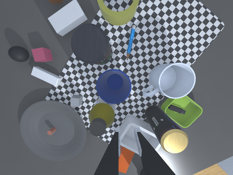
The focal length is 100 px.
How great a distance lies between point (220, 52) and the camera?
0.288m

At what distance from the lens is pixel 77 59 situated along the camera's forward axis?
0.300 meters

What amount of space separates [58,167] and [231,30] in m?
0.698

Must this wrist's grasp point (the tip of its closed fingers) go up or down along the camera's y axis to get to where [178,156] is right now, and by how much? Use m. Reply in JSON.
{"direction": "down", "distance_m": 0.185}

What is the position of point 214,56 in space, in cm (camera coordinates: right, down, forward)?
(27.8, -9.0, 29.1)

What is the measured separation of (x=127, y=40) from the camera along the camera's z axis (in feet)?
0.939

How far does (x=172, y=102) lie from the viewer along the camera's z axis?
0.317 meters

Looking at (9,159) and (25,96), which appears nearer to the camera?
(25,96)

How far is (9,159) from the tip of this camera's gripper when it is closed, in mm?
524

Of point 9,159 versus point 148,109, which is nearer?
point 148,109

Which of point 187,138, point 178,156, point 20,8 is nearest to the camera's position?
point 187,138

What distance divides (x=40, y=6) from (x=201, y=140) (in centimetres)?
63.7

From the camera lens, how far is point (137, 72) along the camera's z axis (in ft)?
0.992

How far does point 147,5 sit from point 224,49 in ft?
0.808

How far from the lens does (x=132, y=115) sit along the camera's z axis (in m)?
0.327

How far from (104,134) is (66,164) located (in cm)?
19.5

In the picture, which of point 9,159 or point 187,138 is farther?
point 9,159

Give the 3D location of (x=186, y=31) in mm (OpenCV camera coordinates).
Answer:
(190, -152, 278)

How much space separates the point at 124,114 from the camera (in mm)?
330

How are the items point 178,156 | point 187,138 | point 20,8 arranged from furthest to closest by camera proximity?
point 178,156
point 20,8
point 187,138

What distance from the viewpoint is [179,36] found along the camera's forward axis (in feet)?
0.921

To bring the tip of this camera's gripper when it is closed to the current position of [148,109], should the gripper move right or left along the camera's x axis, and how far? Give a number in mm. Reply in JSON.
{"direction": "right", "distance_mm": 82}

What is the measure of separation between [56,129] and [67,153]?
89mm

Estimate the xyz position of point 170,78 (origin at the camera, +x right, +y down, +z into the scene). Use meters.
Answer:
(0.158, -0.026, 0.300)

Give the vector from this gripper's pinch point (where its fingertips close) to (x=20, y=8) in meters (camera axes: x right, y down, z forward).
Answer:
(-0.277, -0.271, 0.150)

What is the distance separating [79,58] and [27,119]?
0.301m

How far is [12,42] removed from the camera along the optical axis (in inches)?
11.72
